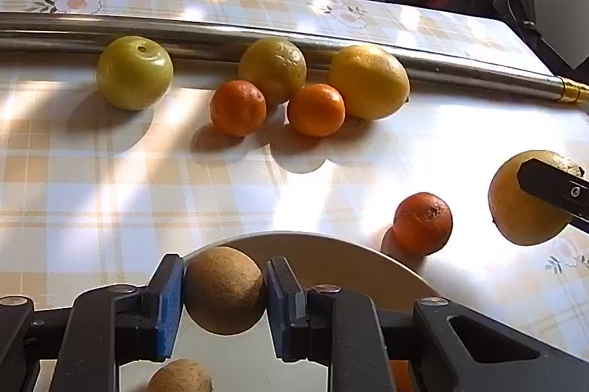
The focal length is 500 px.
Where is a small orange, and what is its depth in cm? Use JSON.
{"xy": [423, 223], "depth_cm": 26.8}
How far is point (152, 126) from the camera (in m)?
0.305
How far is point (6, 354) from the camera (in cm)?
7.4
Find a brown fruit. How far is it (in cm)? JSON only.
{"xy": [225, 289], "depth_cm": 13.4}
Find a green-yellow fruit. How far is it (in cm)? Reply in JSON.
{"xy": [135, 73], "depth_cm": 28.4}
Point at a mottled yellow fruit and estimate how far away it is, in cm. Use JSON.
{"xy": [272, 71], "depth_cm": 31.9}
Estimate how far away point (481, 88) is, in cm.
44.7
